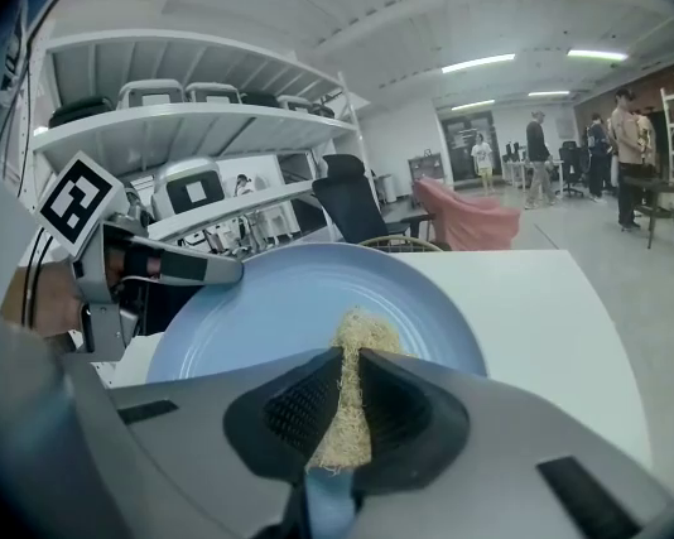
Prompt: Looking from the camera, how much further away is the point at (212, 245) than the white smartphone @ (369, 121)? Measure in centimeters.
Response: white smartphone not found

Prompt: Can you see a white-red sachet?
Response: no

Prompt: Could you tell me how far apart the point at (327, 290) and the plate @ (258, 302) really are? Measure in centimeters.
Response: 8 cm

